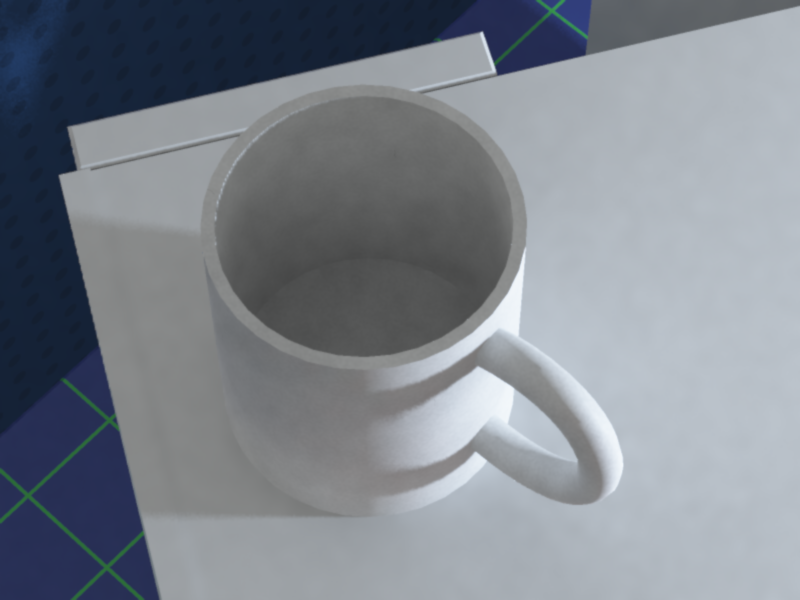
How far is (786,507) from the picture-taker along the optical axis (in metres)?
0.616

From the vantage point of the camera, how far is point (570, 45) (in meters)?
1.143

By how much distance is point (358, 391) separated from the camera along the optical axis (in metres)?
0.554

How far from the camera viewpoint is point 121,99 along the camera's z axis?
4.244ft

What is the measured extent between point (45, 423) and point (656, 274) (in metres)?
0.467

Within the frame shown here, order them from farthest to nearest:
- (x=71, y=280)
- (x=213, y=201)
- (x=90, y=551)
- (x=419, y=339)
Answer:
(x=71, y=280), (x=90, y=551), (x=419, y=339), (x=213, y=201)

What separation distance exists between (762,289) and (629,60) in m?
0.074

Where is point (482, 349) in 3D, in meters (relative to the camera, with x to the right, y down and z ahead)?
(0.018, 0.011, 0.559)

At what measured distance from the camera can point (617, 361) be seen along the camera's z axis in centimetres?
63.4

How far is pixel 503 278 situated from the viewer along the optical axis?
0.554 meters

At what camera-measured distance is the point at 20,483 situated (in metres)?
1.046

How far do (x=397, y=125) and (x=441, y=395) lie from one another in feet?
0.211

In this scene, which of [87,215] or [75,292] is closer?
[87,215]

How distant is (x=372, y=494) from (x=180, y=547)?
0.158 ft

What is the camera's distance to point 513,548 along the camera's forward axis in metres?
0.611

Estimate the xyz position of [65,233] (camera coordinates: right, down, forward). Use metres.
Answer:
(-0.174, -0.035, 1.340)

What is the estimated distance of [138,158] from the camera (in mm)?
663

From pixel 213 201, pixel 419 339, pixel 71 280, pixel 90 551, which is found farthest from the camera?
pixel 71 280

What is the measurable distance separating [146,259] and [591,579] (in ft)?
0.455

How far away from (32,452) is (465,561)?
0.472 metres

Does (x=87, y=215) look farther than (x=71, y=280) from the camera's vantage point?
No

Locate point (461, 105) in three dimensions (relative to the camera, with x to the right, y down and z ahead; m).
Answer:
(0.016, -0.050, 0.669)

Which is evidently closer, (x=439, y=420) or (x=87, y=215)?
(x=439, y=420)
